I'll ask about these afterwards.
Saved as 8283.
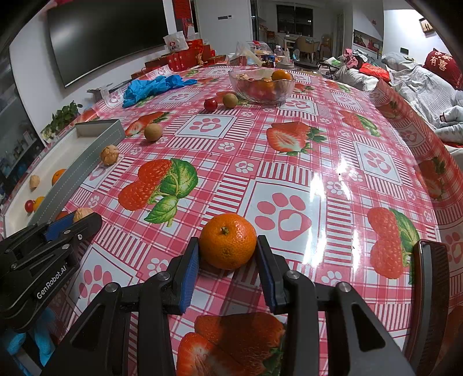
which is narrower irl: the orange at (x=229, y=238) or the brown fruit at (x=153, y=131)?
the brown fruit

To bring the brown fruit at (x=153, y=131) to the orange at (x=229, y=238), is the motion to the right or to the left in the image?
right

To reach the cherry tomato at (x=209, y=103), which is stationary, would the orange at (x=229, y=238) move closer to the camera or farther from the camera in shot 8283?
farther

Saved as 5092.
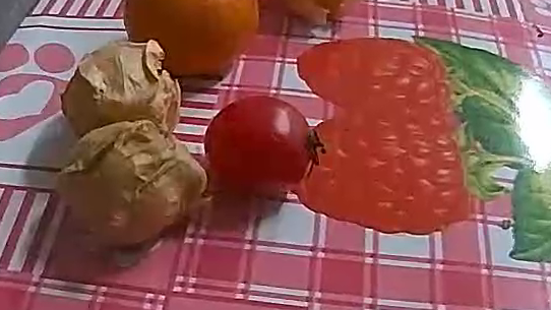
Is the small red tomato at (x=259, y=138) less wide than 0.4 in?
nope

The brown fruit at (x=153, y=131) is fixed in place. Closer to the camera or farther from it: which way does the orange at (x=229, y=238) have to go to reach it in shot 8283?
farther

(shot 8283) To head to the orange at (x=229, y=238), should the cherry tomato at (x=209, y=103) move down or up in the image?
down

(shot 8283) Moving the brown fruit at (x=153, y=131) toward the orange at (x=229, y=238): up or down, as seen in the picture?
down

